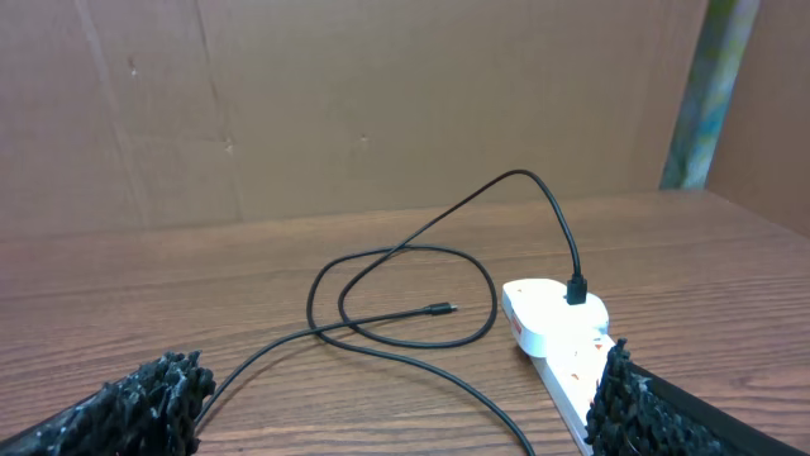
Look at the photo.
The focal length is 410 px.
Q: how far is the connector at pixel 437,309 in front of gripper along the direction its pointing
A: 25.8 cm
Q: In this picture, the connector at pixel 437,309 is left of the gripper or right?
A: right
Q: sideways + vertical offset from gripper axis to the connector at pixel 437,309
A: 3.3 cm right, 16.8 cm down
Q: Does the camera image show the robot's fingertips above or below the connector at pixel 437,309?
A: below
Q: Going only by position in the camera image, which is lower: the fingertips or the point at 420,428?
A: the point at 420,428
